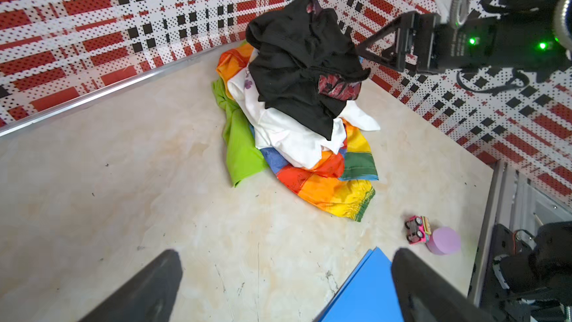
- Is the gripper more to the left than the black garment at (304, 47) is?
- yes
- Relative to the TCP, is the cloth at (245, 159) off to the right?
- no
- Is 700 mm more than the distance from the fingertips to the white garment at (282, 134)?
- yes
- Estimate how much forward motion is left before the fingertips draw level with the black garment at (304, 47). Answer in mm.
- 293 mm
